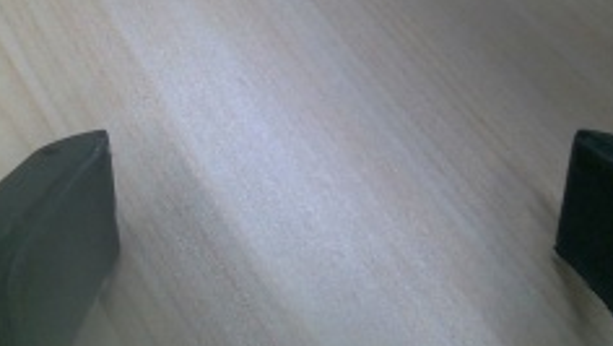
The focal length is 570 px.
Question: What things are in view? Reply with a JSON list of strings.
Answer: ["left gripper finger", "right gripper finger", "wood-grain surface"]

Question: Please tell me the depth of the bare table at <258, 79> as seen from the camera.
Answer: 11.9 cm from the camera.

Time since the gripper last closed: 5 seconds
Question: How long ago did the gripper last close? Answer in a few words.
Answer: 5 seconds ago

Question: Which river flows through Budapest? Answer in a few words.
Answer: The Danube

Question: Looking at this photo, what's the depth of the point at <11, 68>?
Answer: Looks like 12.0 cm.

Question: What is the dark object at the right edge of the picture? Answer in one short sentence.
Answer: It is one of the gripper's fingers.

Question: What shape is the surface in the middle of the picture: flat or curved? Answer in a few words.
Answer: It looks flat.

